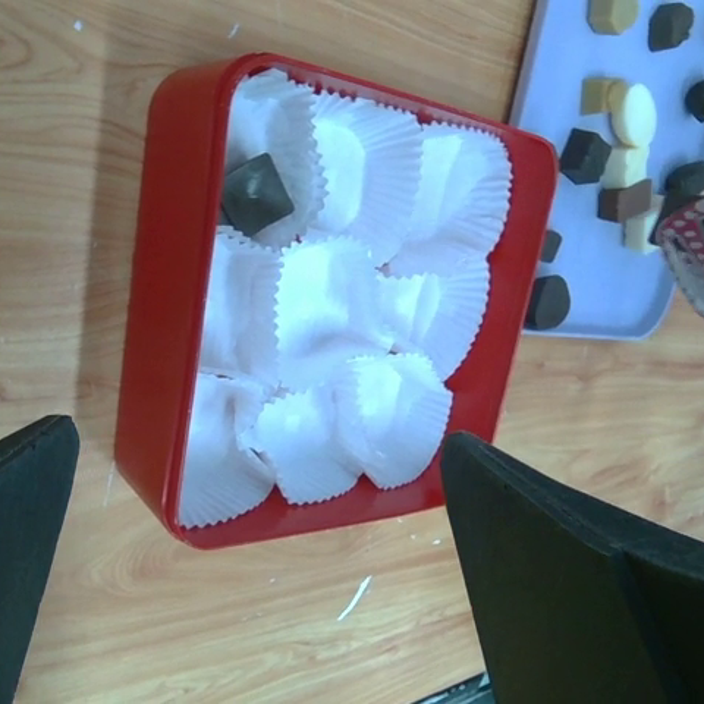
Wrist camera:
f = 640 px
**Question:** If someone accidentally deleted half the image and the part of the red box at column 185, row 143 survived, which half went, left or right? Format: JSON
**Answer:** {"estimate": "right"}

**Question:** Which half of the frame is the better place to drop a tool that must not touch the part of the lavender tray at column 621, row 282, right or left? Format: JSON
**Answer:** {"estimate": "left"}

